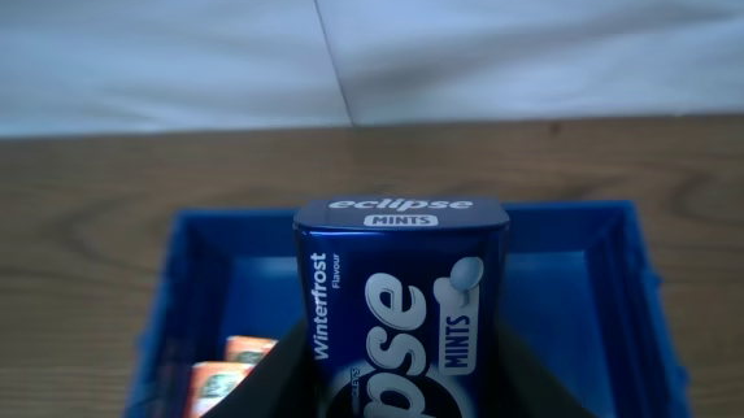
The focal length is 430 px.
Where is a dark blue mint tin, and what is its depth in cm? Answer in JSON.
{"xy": [403, 256], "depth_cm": 6.1}
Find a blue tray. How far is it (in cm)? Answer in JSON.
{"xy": [581, 305], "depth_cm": 31.9}
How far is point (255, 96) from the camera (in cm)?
35.7
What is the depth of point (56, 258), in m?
0.360
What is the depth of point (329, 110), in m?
0.374
